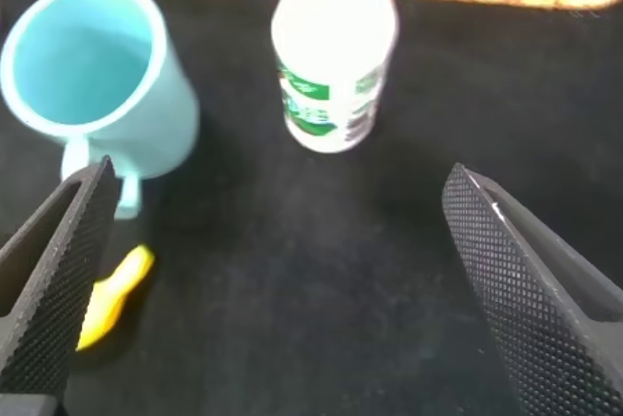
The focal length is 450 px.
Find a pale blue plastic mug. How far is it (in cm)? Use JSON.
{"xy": [96, 85], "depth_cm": 26.4}
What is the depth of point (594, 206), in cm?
23.8
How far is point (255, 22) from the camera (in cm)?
29.8
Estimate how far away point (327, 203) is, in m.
0.263
